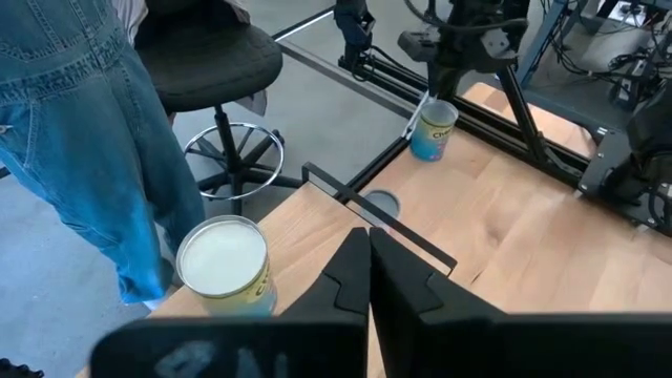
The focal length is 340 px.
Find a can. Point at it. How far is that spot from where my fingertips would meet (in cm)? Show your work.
Where the fingertips would meet: at (367, 245), depth ≈ 10.9 cm
Can: at (437, 119), depth ≈ 59.0 cm
Forward = object depth - fingertip depth = 59.0 - 10.9 = 48.1 cm
Right of the fingertips ≈ 16.8 cm
Down from the fingertips ≈ -13.7 cm
Total distance = √(forward² + right² + down²) = √(48.1² + 16.8² + (-13.7)²) = 52.8 cm
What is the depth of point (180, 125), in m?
1.712
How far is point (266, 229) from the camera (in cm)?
38.3
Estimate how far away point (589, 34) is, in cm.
248.8
